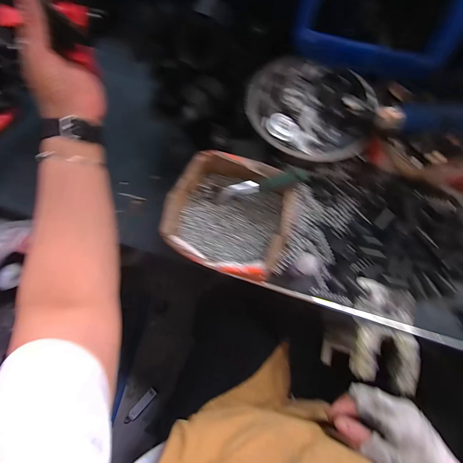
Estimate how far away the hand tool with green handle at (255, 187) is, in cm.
38.3
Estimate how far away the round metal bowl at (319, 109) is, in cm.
42.2
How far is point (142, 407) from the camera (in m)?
0.849
